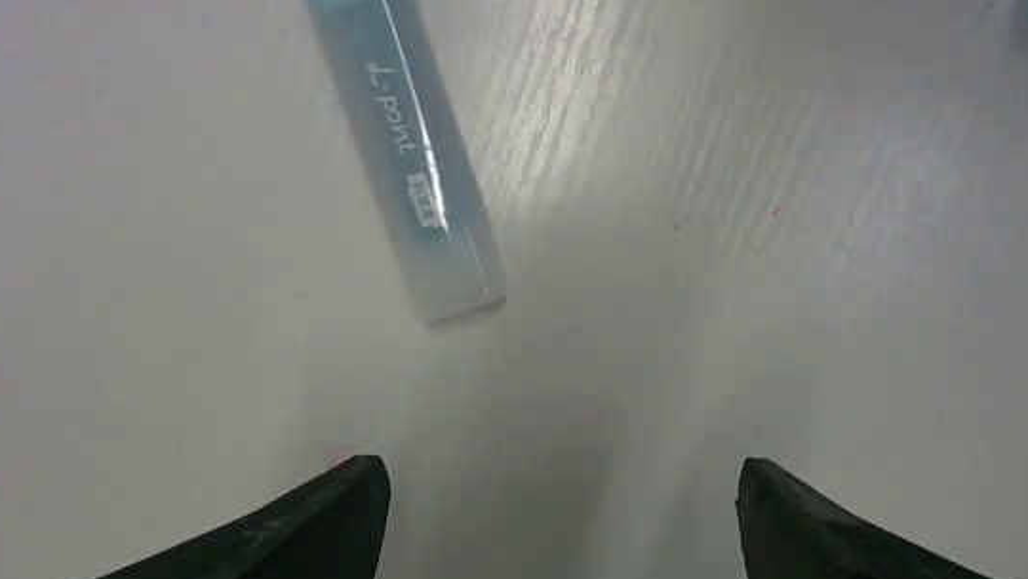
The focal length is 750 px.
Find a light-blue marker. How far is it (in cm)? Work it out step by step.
Pixel: (408, 141)
Edges: (352, 132), (448, 100)
Apparent size = sqrt((448 - 352)^2 + (132 - 100)^2) = 101 px
Physical size ≈ 2.4 cm
Depth = focal length * physical size / apparent size = 750 * 2.4 / 101 = 17.8 cm
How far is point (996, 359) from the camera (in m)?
0.200
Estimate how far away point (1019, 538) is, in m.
0.211
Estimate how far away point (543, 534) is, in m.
0.203
